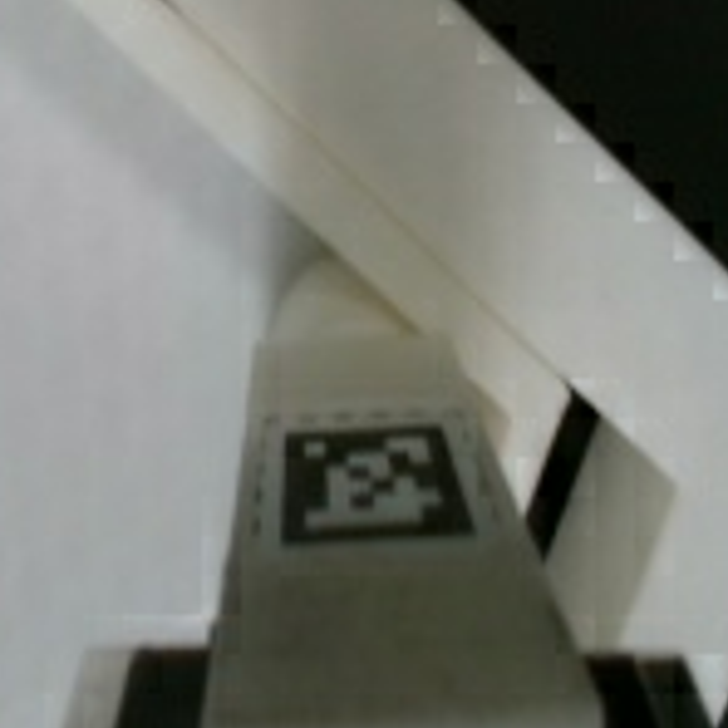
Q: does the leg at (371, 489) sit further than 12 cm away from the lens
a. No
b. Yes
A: a
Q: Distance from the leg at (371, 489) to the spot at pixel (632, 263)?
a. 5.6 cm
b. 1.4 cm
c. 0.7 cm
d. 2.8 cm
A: a
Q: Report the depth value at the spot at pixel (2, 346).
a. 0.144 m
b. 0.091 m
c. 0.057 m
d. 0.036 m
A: a
